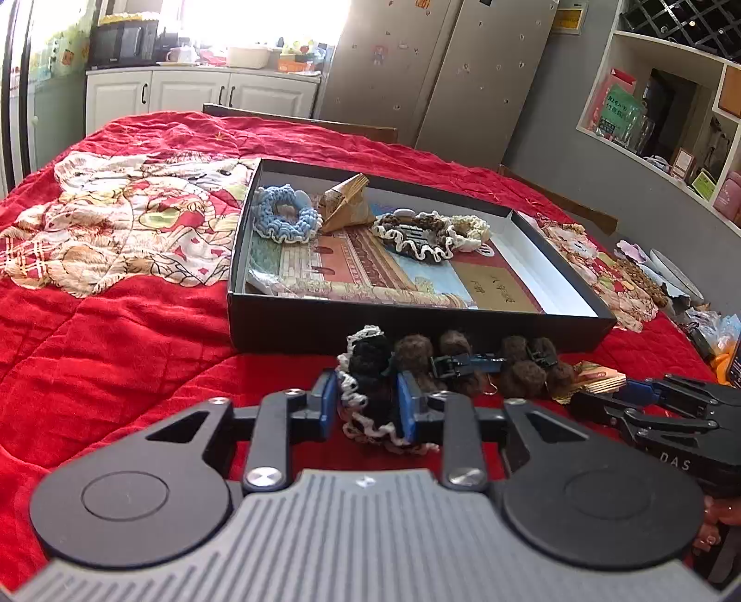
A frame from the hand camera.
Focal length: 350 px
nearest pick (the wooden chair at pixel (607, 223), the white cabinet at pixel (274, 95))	the wooden chair
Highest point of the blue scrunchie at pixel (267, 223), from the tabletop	29 mm
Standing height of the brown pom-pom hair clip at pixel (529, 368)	26 mm
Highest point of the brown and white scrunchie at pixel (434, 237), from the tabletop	29 mm
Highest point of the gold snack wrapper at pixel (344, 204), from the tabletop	51 mm
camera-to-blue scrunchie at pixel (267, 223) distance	262 mm
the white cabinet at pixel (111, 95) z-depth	1241 mm
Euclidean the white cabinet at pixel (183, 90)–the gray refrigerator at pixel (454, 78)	1326 mm
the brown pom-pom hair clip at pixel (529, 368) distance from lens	197 mm
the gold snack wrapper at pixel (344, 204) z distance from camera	288 mm
